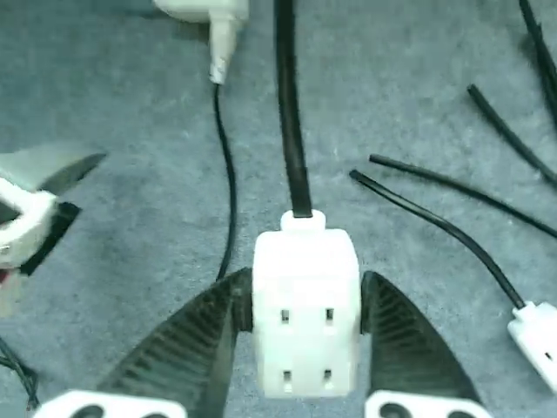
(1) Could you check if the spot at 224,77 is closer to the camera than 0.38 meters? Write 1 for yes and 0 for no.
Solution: 1
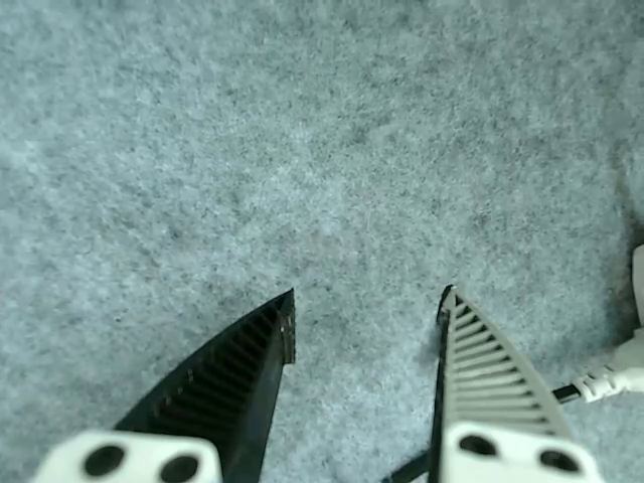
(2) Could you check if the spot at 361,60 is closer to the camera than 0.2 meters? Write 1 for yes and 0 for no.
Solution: 1
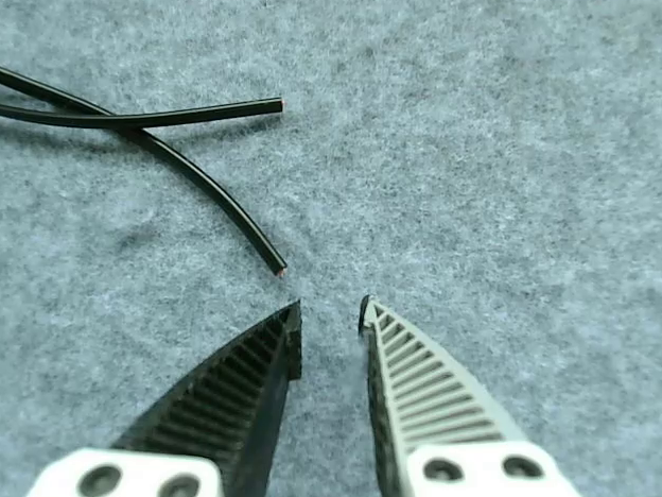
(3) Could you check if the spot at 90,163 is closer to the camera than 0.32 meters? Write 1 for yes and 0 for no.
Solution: 1
